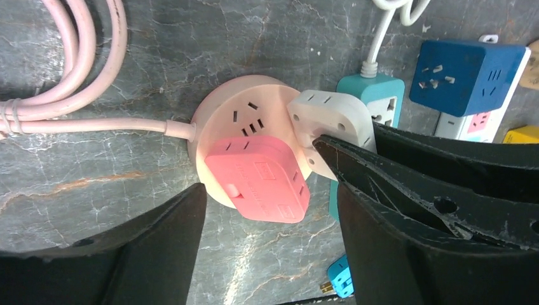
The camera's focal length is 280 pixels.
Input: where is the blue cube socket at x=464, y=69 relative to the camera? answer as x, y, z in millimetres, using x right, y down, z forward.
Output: (162, -71, 231)
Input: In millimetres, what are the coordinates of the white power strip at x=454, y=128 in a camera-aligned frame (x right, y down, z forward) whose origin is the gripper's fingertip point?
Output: (205, -47, 158)
